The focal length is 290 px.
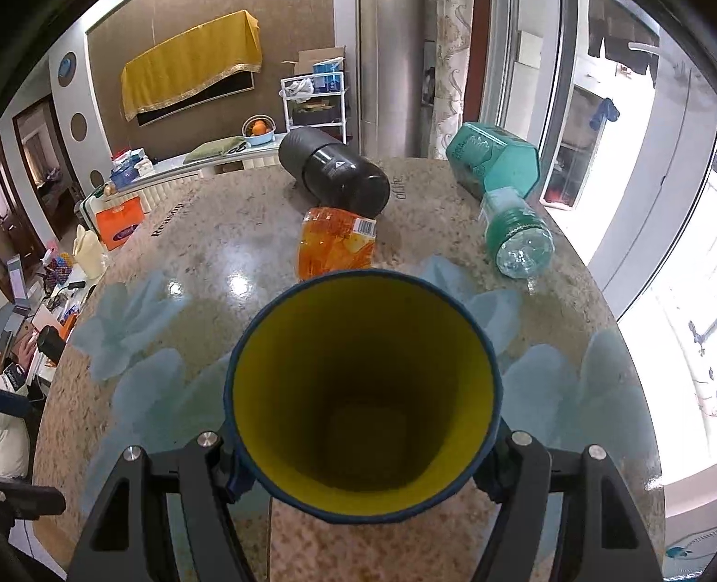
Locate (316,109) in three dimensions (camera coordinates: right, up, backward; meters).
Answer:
(-0.228, 0.966, -1.276)

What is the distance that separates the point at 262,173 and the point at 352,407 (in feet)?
1.36

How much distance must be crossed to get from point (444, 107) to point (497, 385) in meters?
1.47

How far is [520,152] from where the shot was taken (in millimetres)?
270

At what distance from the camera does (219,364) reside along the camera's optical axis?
19.9 centimetres

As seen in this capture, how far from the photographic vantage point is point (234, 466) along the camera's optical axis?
0.06 m

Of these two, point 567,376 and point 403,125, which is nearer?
point 567,376

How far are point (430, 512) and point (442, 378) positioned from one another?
101mm

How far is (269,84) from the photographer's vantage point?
1.42 metres

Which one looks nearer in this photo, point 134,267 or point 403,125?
point 134,267

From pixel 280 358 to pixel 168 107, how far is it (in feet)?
7.72

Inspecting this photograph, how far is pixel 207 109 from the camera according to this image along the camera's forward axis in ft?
4.89

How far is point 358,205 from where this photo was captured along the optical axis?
280 mm

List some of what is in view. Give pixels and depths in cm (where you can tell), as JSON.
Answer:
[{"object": "white shelf rack", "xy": [316, 102], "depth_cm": 126.9}, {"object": "yellow cloth", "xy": [191, 67]}, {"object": "brown wall", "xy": [288, 53]}]

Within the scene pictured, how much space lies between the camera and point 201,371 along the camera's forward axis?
19.4 centimetres

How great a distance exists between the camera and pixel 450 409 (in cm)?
9.2

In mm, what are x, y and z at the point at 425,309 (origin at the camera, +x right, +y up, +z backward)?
(23, -6, -95)

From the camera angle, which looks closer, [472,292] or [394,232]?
[472,292]
